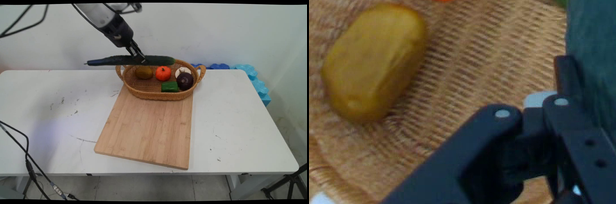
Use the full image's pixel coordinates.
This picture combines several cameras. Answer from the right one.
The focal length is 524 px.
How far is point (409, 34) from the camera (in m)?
0.387
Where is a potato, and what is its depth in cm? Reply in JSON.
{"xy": [372, 63], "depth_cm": 38.0}
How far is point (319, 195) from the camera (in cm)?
40.9
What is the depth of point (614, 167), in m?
0.101
